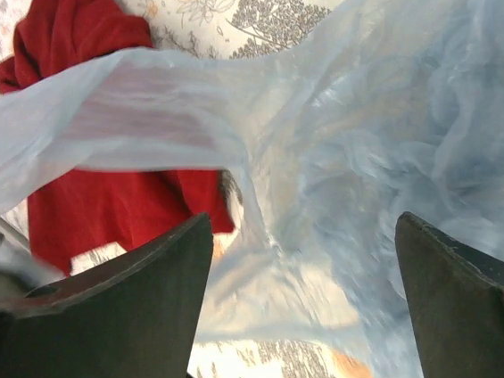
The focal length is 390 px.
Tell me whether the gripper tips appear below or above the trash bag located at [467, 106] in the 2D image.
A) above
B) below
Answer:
B
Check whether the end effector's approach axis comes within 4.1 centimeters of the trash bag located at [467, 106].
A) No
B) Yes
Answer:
A
